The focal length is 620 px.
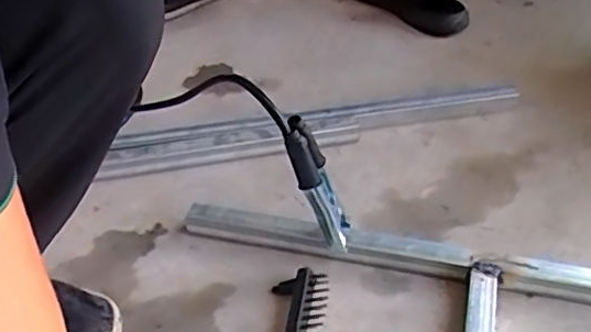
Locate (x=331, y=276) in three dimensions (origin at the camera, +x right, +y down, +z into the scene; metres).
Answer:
(0.036, 0.111, 0.619)

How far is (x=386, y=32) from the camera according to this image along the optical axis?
3.335ft

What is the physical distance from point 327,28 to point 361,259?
0.51 metres

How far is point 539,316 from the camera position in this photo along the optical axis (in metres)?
0.58

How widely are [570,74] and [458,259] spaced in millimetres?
470

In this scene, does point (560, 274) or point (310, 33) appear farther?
point (310, 33)

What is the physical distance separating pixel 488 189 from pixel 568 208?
0.09m

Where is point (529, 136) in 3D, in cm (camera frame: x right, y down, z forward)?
(30.6, -3.8, 80.2)

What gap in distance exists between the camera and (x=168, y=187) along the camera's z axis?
74.9 cm

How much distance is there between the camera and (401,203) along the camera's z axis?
71.6 centimetres

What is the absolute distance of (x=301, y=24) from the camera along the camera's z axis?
1056 millimetres

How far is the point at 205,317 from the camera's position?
0.60 m

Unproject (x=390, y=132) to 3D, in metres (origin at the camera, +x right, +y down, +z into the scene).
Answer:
(0.123, -0.044, 0.804)

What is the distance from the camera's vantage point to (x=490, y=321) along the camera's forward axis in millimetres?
559

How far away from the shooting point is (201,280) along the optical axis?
2.087ft

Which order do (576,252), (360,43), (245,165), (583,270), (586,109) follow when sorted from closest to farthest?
(583,270) < (576,252) < (245,165) < (586,109) < (360,43)

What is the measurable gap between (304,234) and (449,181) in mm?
202

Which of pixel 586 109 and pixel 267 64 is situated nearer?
pixel 586 109

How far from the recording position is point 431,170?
2.458ft

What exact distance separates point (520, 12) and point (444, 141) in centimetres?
41.2

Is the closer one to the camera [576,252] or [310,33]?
[576,252]

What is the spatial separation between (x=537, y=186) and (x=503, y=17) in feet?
1.51

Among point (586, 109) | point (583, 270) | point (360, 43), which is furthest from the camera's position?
point (360, 43)
